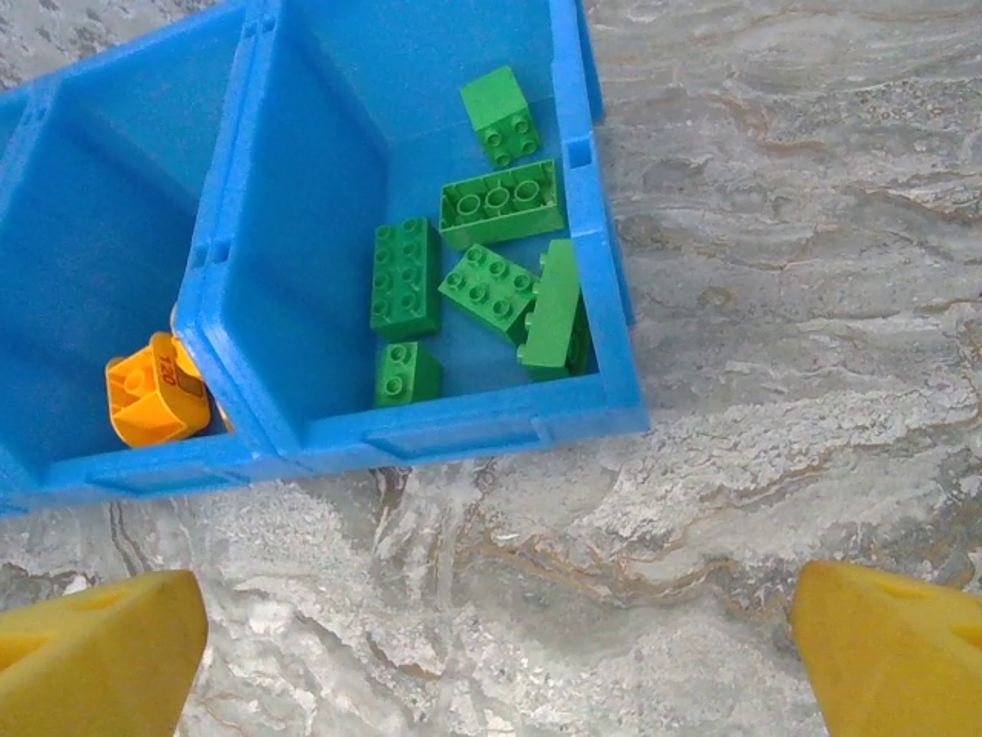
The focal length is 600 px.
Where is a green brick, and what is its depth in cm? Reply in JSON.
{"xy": [407, 246], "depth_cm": 31.8}
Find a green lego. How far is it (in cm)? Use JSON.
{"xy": [513, 203], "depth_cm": 31.7}
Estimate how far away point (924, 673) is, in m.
0.07
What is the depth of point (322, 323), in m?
0.28
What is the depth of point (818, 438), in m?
0.24
